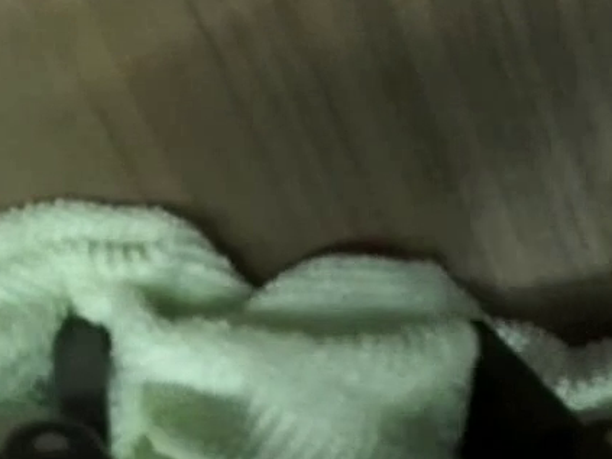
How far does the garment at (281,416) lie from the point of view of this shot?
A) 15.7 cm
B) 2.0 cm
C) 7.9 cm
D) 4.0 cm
A
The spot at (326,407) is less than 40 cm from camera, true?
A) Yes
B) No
A
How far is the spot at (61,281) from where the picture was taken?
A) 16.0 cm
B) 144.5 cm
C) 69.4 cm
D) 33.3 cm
A
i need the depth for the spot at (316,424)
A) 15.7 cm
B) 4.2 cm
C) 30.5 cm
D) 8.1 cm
A
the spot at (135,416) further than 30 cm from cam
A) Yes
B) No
B
